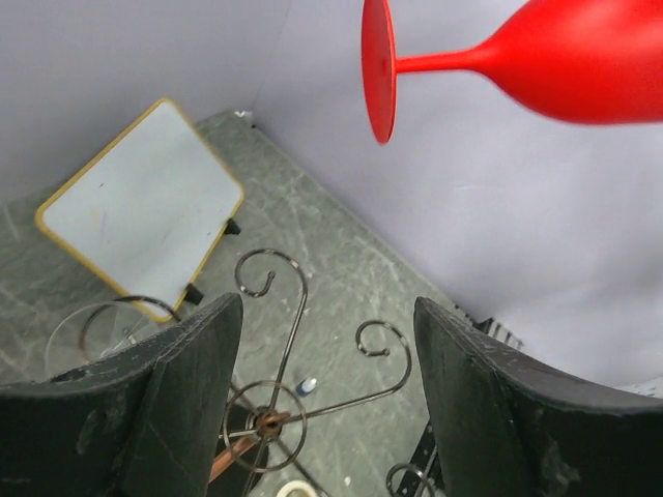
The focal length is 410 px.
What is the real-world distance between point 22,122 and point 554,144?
0.752 meters

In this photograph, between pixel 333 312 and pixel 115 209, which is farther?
pixel 333 312

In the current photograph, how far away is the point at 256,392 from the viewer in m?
0.589

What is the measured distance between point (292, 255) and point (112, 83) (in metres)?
0.388

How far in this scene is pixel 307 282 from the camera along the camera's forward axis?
72.9cm

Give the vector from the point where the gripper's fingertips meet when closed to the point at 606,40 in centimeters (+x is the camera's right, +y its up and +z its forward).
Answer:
(11.9, 11.1, 2.6)

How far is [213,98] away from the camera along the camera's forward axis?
0.806m

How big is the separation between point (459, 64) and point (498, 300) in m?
0.732

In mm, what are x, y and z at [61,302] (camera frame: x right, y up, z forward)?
(-363, -70, 541)

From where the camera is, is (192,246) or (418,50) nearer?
(192,246)

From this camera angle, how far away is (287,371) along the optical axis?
627mm

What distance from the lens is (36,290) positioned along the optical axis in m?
0.537

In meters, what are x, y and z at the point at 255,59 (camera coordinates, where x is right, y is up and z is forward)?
(-0.149, 0.379, 0.798)

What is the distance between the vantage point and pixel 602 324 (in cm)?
74.9

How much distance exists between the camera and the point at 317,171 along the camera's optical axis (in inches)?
36.06

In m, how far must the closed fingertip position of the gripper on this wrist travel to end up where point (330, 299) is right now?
0.589

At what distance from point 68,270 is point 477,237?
2.279ft

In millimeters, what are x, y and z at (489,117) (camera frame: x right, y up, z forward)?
(261, 220, 662)

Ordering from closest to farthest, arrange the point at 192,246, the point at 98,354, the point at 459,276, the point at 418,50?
the point at 98,354 → the point at 192,246 → the point at 418,50 → the point at 459,276

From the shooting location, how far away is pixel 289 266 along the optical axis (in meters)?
0.735

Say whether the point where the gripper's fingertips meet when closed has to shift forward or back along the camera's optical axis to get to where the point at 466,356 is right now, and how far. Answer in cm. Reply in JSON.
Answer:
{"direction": "back", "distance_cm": 6.1}

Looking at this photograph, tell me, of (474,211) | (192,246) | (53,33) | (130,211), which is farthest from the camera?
(474,211)

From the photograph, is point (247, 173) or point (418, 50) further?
point (247, 173)

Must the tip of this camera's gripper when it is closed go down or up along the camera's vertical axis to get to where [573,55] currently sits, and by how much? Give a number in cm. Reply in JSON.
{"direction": "up", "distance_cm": 10.8}

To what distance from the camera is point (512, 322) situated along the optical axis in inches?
33.66

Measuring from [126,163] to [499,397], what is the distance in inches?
23.38

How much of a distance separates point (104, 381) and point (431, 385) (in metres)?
0.085
